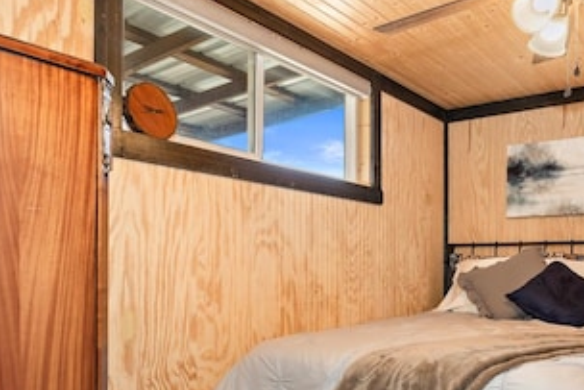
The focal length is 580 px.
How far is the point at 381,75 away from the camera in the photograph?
144 inches

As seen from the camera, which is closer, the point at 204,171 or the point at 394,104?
the point at 204,171

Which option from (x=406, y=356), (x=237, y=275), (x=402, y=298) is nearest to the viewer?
(x=406, y=356)

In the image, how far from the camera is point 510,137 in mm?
3985

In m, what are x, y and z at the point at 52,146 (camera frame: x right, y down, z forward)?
(-0.49, -0.09, 1.28)

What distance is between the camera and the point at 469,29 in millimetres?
2948

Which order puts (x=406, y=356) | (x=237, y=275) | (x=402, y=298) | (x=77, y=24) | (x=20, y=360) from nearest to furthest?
(x=20, y=360) < (x=406, y=356) < (x=77, y=24) < (x=237, y=275) < (x=402, y=298)

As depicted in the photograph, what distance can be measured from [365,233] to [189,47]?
1.42m

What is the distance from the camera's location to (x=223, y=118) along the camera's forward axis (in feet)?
9.05

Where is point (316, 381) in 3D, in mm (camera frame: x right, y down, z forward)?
(83, 632, 1888)

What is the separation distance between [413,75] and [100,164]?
2.69 meters

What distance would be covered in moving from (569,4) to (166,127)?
1.54 m

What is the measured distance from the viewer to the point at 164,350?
2237mm

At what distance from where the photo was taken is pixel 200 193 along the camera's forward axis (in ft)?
8.07

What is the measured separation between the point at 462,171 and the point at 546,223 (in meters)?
0.74

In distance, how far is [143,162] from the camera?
7.44 feet

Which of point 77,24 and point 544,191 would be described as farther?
point 544,191

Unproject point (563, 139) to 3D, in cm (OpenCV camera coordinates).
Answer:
(182, -37, 375)

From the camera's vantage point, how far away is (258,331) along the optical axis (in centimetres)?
263

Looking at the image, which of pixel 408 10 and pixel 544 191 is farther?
pixel 544 191

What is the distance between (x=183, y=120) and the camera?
253 centimetres

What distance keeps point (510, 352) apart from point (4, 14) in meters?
1.87

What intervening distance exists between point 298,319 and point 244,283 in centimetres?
43
